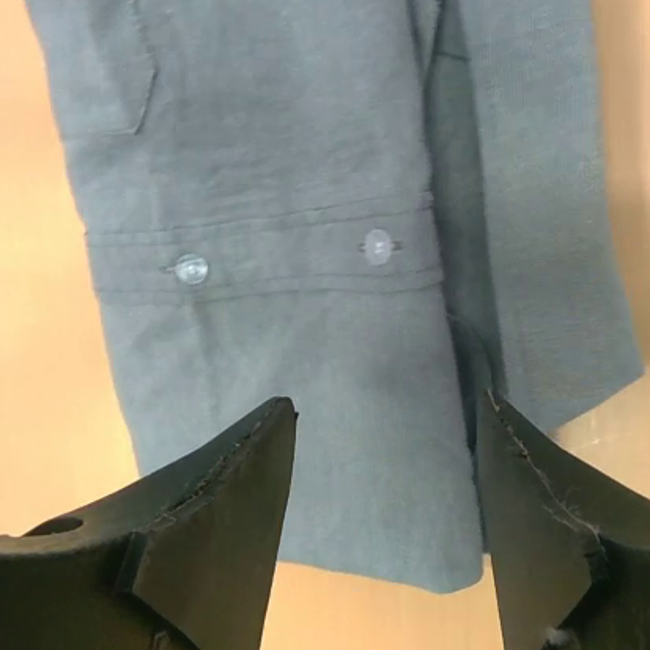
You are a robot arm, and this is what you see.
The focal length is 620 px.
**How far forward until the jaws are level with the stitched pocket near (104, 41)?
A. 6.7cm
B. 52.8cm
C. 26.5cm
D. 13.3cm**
D

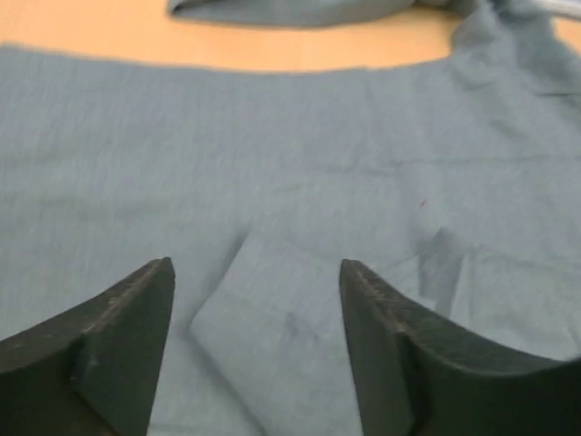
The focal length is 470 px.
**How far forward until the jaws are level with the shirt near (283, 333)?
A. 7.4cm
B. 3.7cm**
B

